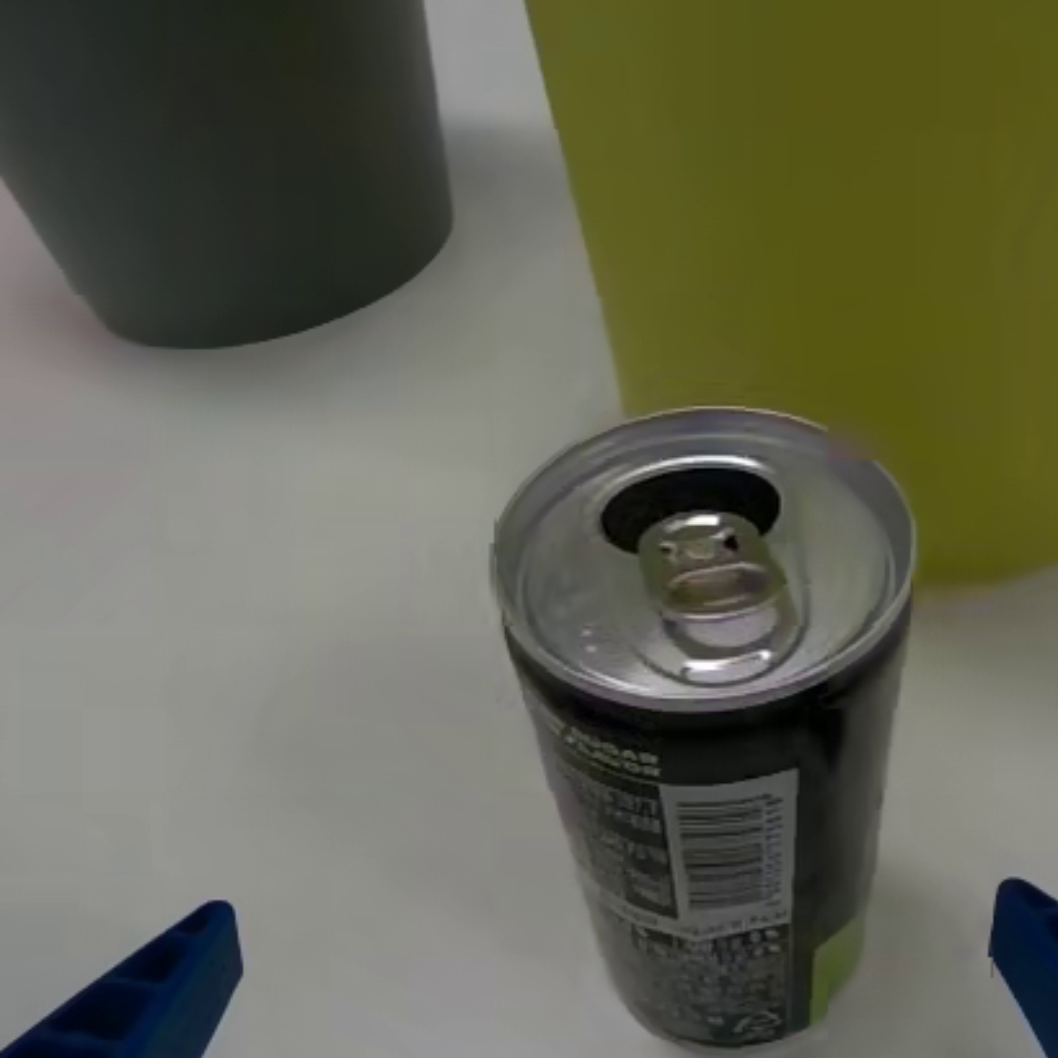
- Depth estimate for the can at column 707, row 720, please.
- 11.0 centimeters
- I need the width of the can at column 707, row 720.
- 4.5 centimeters
- Depth estimate for the green bin at column 906, row 133, please.
- 16.9 centimeters
- How far is the gray bin at column 223, row 58 from me, looking through this camera?
- 30.5 centimeters
